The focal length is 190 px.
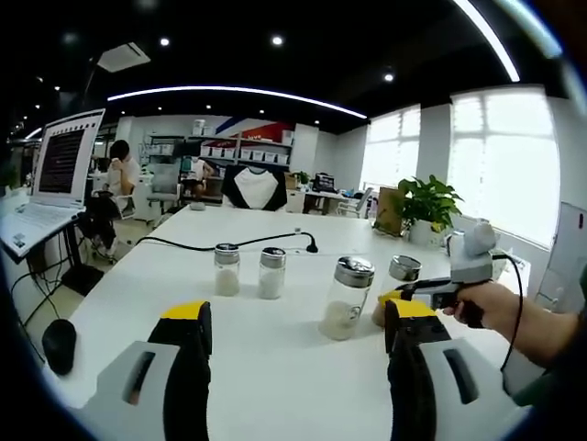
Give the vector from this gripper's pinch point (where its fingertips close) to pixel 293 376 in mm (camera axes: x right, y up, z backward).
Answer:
(-6, -138, -49)

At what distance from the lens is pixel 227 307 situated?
281mm

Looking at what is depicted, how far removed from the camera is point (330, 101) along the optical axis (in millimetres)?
3729

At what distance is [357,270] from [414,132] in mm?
3466

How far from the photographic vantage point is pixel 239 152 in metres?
4.633

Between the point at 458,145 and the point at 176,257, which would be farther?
the point at 458,145

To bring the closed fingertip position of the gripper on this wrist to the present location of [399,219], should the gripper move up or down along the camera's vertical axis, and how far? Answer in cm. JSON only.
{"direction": "up", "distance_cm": 4.5}

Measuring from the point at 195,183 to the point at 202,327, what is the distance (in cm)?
409.4

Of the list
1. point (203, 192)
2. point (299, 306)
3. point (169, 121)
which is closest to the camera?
point (299, 306)

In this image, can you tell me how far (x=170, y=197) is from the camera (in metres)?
2.371

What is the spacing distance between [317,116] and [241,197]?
183.03 inches

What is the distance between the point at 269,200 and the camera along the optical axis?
1.313 metres

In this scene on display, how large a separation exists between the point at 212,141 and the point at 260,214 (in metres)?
4.612

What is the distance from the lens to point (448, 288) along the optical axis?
0.181 m

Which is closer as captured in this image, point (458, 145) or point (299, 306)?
point (299, 306)

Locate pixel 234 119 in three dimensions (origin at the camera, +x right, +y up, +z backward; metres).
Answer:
(-1.840, 2.745, -4.688)

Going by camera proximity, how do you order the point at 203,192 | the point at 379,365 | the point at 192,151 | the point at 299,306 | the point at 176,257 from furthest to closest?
1. the point at 203,192
2. the point at 192,151
3. the point at 176,257
4. the point at 299,306
5. the point at 379,365

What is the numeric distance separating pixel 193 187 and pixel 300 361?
13.370ft

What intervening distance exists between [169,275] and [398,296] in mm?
428

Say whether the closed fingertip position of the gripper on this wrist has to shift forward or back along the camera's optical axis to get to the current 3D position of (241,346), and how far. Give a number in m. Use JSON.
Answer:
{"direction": "forward", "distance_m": 0.082}

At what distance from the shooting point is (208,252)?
18.42 inches

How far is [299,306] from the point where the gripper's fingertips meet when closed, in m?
0.224

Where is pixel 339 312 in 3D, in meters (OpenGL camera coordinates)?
(0.054, -0.129, -0.236)

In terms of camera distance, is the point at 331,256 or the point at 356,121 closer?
the point at 331,256

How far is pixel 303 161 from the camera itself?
5.070 metres

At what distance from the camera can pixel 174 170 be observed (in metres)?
2.750

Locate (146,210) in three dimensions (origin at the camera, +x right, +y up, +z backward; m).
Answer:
(-2.462, 0.115, -2.365)
